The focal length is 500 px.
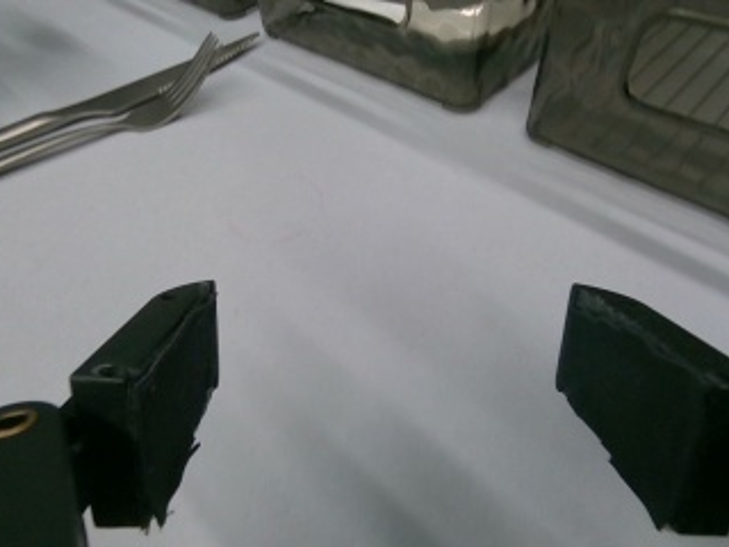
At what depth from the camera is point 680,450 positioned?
7.0cm

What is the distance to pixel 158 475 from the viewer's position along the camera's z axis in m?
0.07

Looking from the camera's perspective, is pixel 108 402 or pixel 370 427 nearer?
pixel 108 402

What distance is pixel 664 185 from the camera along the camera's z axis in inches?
7.26

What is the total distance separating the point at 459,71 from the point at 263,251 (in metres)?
0.12

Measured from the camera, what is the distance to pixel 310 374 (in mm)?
152

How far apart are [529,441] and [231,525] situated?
0.08 m

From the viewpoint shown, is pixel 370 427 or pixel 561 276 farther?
pixel 561 276

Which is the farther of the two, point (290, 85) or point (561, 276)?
point (290, 85)

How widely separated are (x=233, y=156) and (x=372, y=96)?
0.07 m

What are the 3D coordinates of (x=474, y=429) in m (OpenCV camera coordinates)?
(0.030, 0.043, 0.139)

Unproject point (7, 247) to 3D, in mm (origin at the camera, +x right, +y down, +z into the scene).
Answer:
(-148, -11, 196)

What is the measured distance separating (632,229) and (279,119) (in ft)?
0.52

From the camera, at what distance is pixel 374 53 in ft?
0.78

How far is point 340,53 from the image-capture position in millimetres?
255

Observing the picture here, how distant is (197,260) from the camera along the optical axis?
18.4 cm

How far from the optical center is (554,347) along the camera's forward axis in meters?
0.15

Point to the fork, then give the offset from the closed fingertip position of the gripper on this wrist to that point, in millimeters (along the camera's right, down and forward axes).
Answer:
[149, 108], offset (-112, -93, 133)
